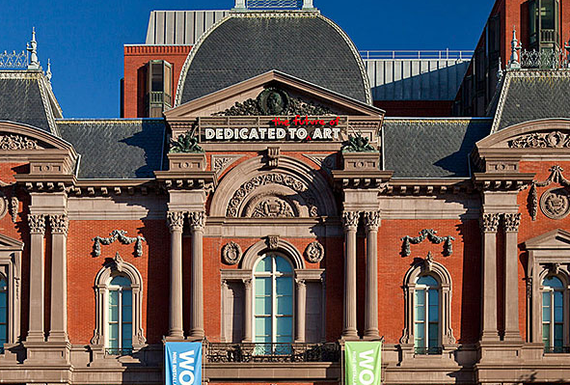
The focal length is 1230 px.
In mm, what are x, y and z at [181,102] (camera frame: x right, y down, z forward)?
(-4120, -3581, 49530)

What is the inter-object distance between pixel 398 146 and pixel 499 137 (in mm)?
4267

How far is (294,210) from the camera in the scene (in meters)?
48.4

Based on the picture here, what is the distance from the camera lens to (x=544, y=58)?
51.1m

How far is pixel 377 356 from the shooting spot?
4600 centimetres

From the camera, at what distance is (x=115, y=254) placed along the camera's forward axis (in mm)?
48286

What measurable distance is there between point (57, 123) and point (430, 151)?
50.2ft

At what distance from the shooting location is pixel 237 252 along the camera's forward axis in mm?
47995

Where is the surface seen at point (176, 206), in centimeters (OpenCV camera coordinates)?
(-421, 57, 4772)

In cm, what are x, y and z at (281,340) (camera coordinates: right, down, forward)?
(-15, 577, 4776)

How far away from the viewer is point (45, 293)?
4794 cm

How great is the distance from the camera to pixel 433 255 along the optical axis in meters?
47.7

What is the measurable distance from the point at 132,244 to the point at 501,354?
1495 cm

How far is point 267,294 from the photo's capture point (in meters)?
48.1

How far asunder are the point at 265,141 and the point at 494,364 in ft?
40.7

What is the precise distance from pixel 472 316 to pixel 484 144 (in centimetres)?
673

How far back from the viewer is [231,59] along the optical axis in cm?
5043

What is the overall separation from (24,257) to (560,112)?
72.4ft
